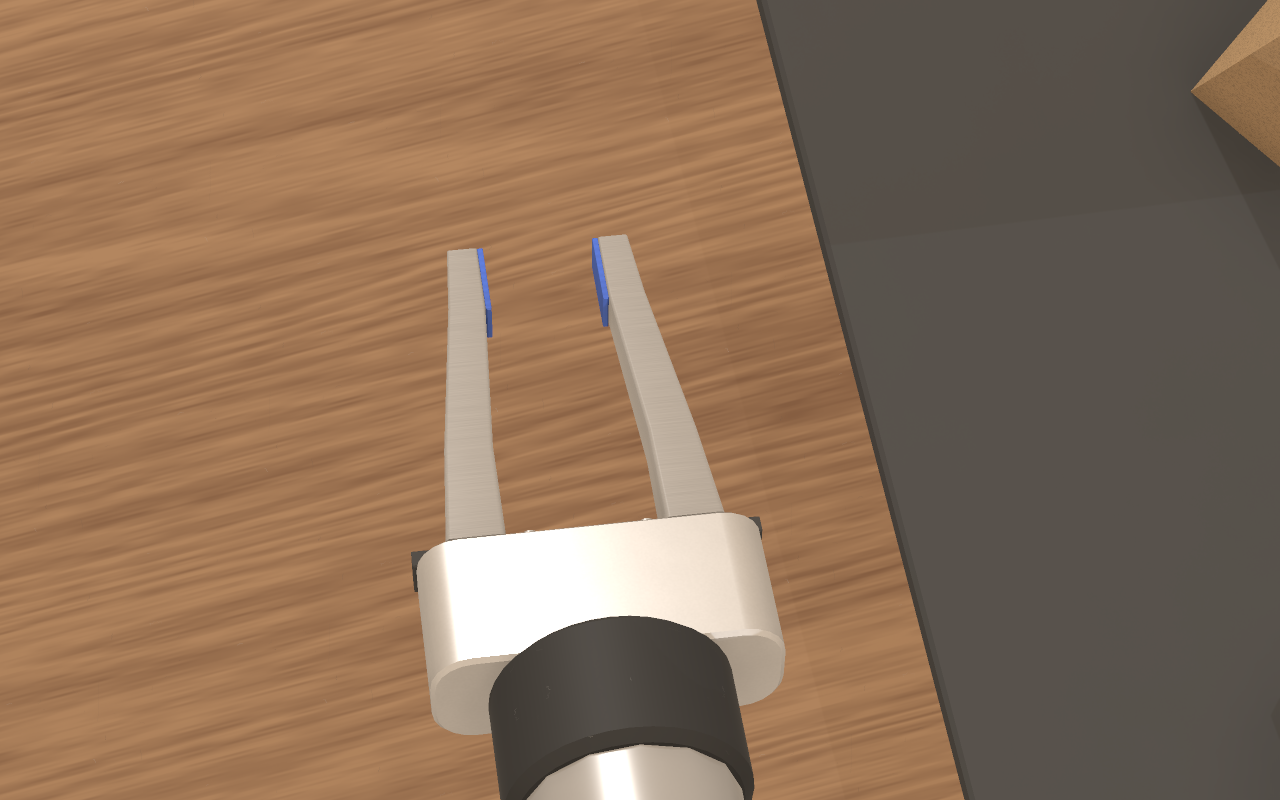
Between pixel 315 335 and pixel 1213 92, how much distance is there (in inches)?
32.62

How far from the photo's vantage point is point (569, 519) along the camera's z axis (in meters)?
1.767

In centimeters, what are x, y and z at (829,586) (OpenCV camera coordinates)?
(11.9, 11.8, 176.6)

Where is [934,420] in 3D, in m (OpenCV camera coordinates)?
(0.114, 0.008, 1.084)

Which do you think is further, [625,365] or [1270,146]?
[1270,146]

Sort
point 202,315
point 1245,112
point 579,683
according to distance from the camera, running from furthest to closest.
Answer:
1. point 202,315
2. point 1245,112
3. point 579,683

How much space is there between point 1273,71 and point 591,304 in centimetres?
83.5

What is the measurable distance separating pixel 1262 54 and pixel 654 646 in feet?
1.144

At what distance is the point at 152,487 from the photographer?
5.803 feet

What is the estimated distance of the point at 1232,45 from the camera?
3.520 ft

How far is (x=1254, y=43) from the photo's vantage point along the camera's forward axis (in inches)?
39.15

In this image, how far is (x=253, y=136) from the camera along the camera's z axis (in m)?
1.771

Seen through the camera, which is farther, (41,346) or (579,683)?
(41,346)

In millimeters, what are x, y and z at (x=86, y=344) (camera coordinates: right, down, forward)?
(-350, -35, 1770)

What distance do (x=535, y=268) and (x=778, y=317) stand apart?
0.513 ft

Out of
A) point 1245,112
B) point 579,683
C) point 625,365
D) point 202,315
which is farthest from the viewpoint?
point 202,315

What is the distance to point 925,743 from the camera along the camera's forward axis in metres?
1.765

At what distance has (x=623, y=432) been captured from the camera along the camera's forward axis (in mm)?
1768

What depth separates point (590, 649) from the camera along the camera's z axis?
0.756m

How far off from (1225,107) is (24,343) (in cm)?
93.5

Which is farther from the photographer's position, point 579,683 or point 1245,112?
point 1245,112

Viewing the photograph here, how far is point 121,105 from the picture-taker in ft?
5.811

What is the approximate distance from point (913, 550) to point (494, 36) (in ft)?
2.527
